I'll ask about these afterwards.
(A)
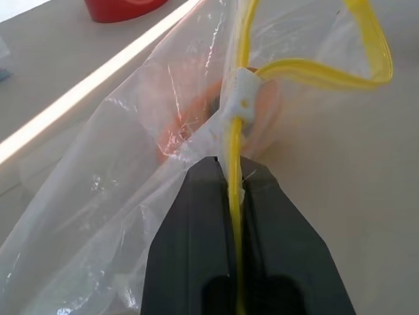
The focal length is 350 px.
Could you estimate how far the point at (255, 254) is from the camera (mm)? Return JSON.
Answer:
{"answer_mm": 64}
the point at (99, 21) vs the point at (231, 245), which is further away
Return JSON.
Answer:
{"answer": "point at (99, 21)"}
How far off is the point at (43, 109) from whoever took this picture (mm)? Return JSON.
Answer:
{"answer_mm": 323}
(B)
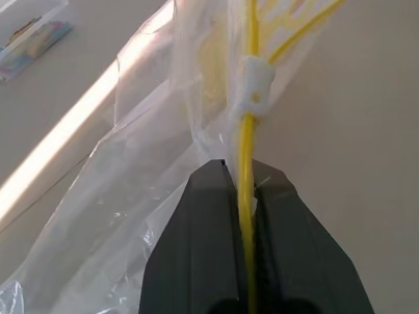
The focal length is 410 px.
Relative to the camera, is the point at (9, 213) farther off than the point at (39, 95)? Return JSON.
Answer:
{"answer": false}
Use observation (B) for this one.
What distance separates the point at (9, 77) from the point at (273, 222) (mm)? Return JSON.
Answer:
{"answer_mm": 406}
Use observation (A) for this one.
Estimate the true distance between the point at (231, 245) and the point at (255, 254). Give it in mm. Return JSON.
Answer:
{"answer_mm": 5}
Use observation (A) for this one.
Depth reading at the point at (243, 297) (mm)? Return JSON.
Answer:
{"answer_mm": 69}
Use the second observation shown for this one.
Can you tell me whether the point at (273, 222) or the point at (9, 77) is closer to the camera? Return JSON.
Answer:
{"answer": "point at (273, 222)"}
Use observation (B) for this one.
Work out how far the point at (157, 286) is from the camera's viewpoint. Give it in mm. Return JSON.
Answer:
{"answer_mm": 64}
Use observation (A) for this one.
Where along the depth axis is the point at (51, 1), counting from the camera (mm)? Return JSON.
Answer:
{"answer_mm": 580}
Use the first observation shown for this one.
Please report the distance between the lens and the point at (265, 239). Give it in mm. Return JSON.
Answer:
{"answer_mm": 65}
